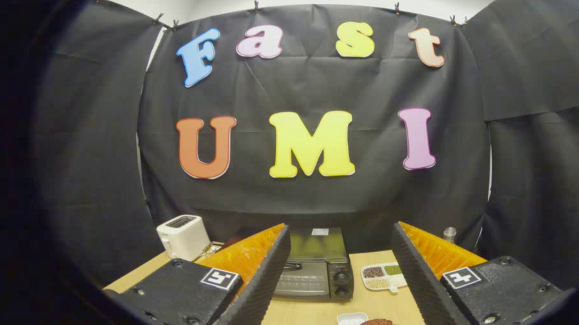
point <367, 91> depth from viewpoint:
0.804 meters
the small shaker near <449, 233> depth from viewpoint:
0.424 meters
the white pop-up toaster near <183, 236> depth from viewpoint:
0.641 meters
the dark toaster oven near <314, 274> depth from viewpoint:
0.482 meters
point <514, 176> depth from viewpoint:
0.472 meters
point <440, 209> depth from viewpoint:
0.730 meters
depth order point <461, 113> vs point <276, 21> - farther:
point <276, 21>
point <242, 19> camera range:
0.855 meters
